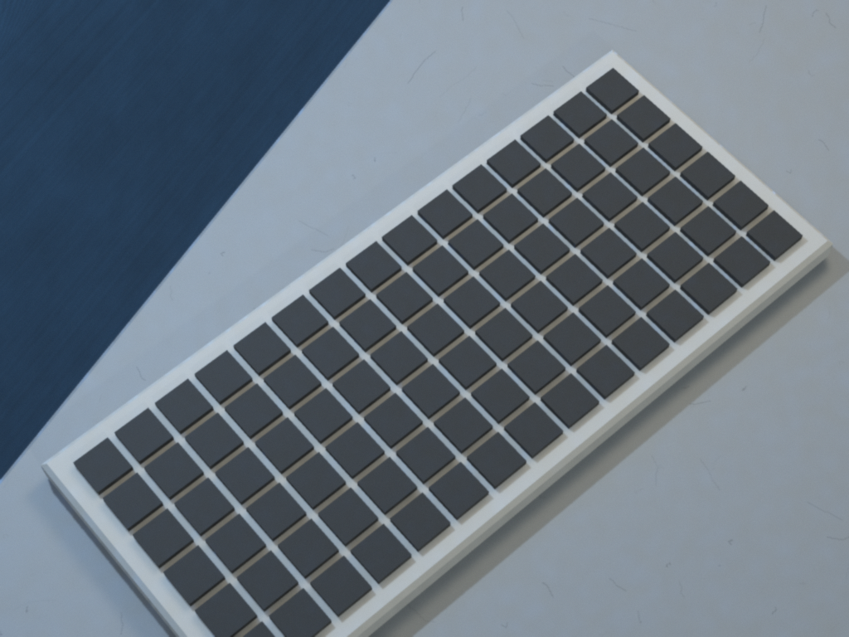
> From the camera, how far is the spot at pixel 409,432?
62.0 cm
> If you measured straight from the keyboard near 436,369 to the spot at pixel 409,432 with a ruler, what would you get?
2.8 cm
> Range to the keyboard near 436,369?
63.1 cm
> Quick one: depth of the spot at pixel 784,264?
65.7 cm
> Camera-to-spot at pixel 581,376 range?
63.3 cm
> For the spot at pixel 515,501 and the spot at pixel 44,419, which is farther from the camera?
The spot at pixel 44,419
